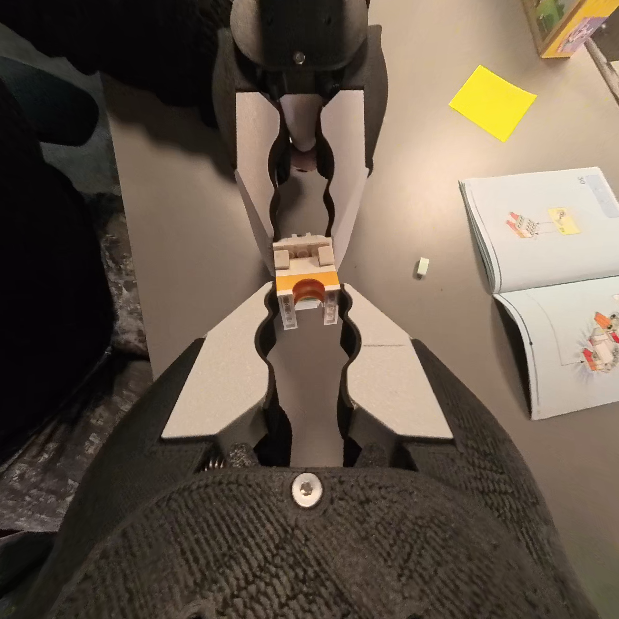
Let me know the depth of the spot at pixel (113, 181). I'd say 95.2 cm.
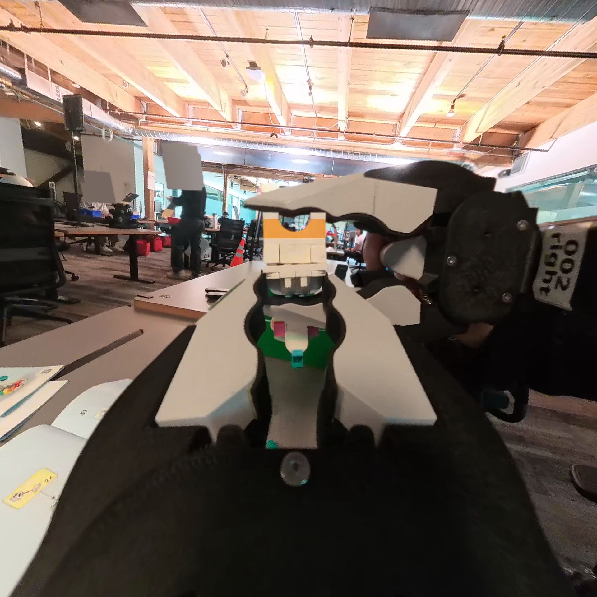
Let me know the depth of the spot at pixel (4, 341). I'd say 152.0 cm.
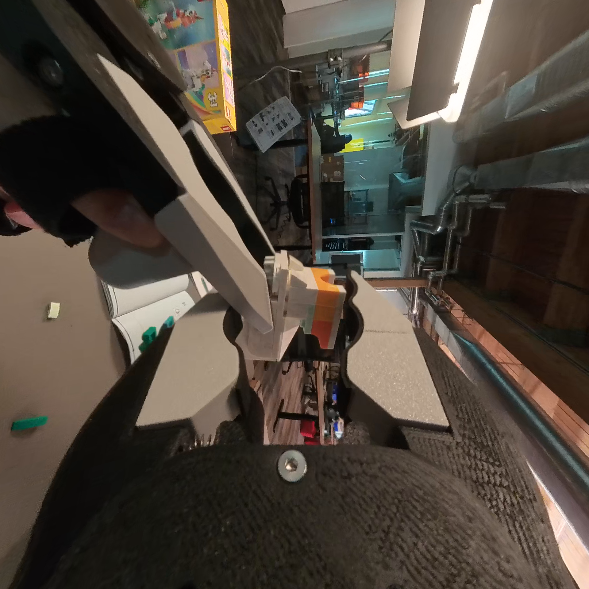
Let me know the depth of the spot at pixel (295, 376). I'd say 495.0 cm.
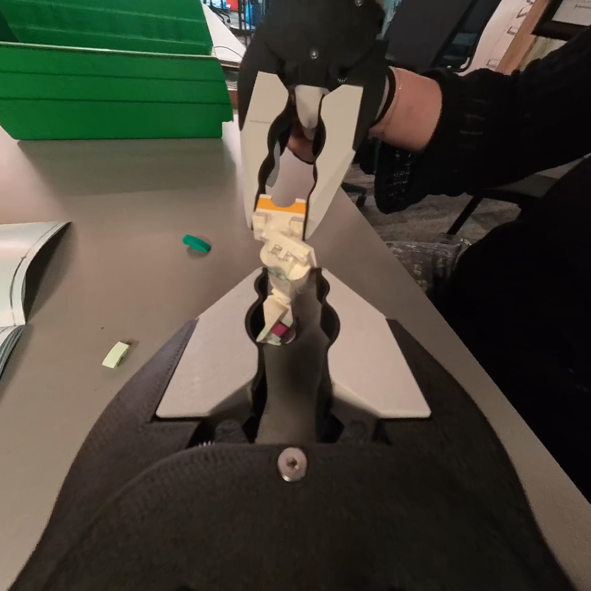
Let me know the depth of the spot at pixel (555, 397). I'd say 21.1 cm.
